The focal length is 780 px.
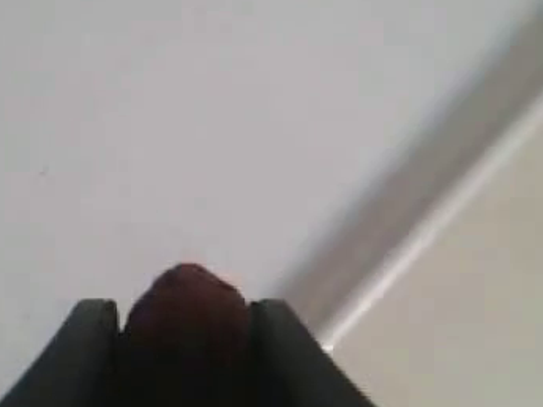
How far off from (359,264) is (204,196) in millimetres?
52

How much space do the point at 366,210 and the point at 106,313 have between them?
0.139 m

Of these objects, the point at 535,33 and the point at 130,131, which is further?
the point at 535,33

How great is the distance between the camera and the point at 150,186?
0.722 feet

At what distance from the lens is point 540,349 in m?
0.260

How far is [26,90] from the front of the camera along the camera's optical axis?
0.206 m

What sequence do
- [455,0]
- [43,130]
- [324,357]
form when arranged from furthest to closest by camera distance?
[455,0] → [43,130] → [324,357]

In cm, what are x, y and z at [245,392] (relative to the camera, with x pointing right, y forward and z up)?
(-0.4, 10.9, -2.6)

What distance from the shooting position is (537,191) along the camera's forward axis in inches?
9.91

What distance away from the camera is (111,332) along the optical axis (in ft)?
0.343

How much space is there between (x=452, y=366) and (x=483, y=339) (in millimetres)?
13

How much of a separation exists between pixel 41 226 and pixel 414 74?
0.382 ft

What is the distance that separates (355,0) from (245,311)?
139mm

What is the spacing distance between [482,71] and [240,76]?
0.238 feet

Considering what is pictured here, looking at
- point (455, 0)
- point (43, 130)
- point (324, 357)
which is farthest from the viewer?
point (455, 0)

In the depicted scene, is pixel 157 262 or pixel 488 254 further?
pixel 488 254

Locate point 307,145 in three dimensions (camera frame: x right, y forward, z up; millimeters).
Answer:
(10, 230, 17)

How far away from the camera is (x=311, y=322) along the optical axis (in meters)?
0.237

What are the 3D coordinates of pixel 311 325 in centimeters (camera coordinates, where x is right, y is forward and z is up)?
(1.1, 23.7, -3.6)

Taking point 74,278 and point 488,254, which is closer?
point 74,278

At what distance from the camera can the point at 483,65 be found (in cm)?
23.8

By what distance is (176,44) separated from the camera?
0.215 metres

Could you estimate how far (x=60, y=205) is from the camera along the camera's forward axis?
21.4 cm
